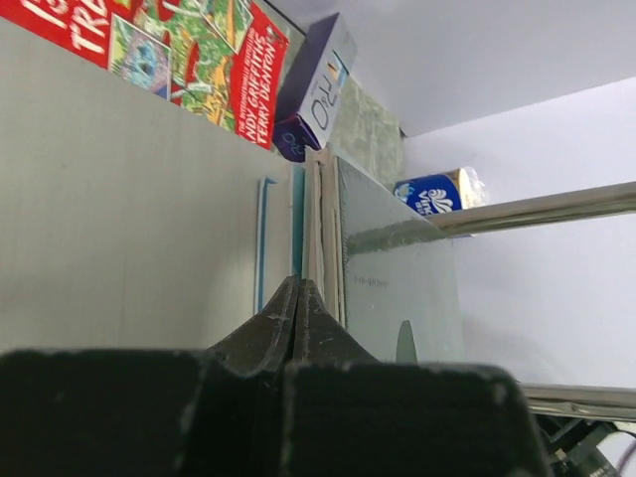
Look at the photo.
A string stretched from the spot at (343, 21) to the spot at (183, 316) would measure 39cm.
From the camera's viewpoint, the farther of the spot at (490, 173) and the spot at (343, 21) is the spot at (490, 173).
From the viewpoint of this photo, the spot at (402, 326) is 22cm away.
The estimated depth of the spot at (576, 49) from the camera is 48cm.
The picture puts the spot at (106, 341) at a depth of 14cm.
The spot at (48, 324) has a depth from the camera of 13cm.
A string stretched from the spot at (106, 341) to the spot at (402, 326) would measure 15cm.
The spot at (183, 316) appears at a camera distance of 17cm.
